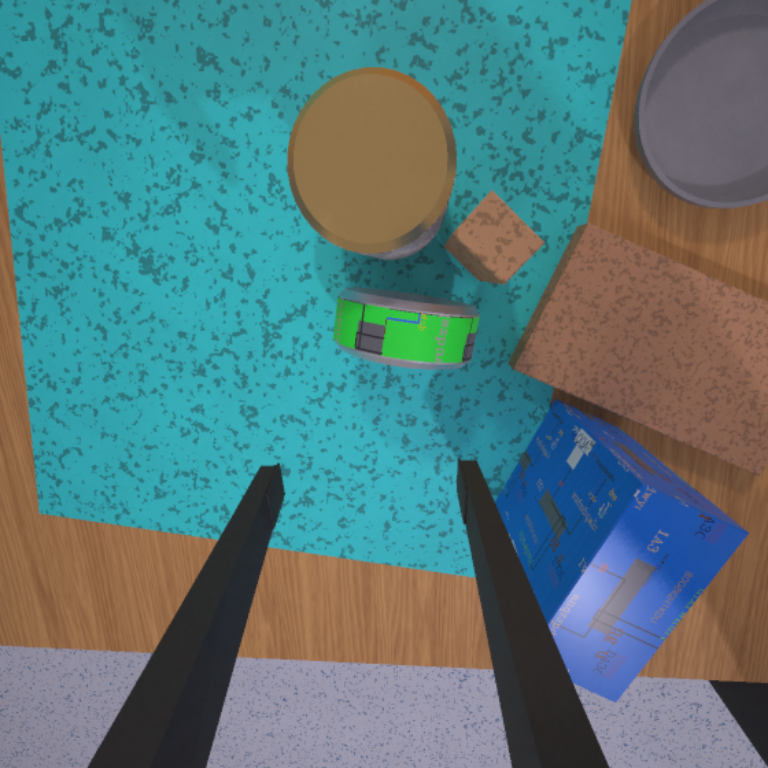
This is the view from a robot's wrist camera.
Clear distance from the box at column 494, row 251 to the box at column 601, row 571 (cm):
10.0
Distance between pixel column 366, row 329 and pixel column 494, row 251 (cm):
7.6
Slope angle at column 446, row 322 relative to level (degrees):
31
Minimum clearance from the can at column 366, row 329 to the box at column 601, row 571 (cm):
7.4
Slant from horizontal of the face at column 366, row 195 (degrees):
0
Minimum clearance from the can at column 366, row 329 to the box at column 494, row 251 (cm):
1.5
